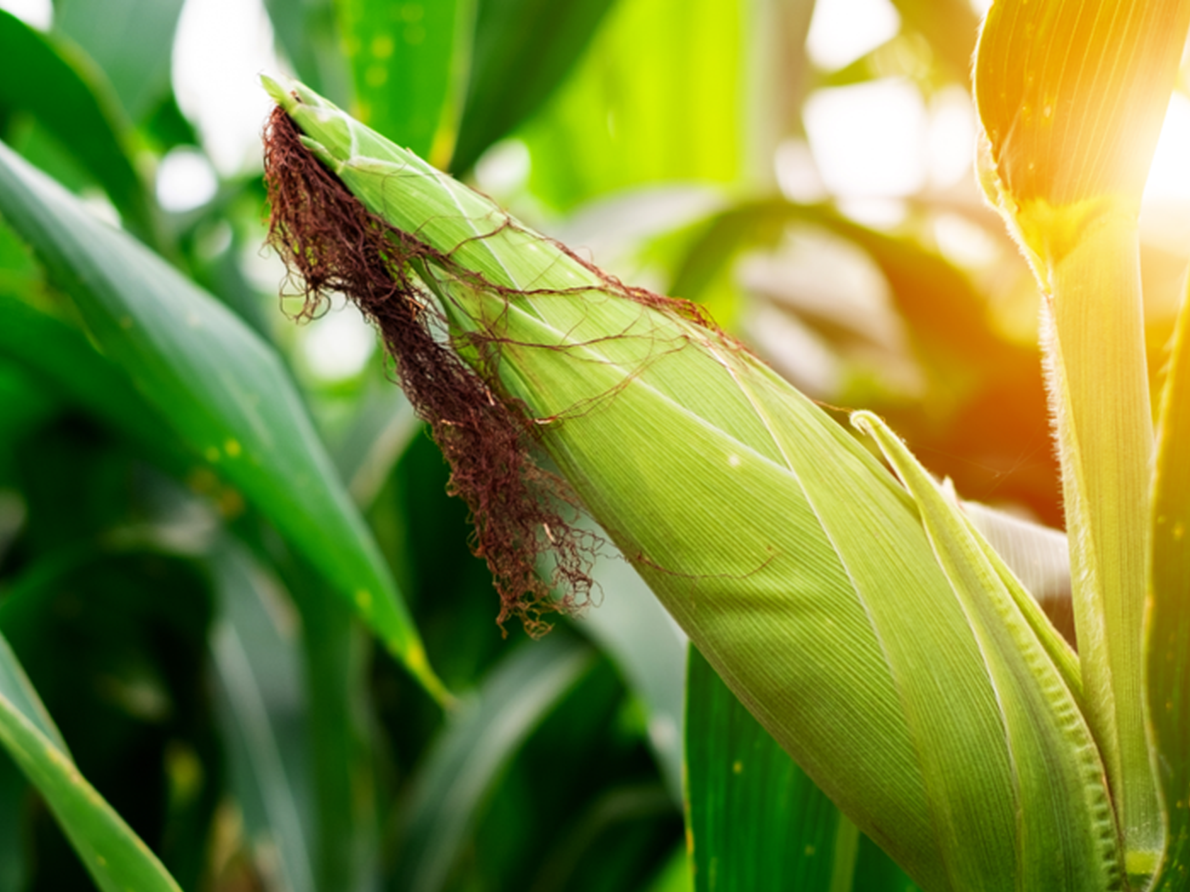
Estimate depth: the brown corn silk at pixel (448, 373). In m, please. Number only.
0.227
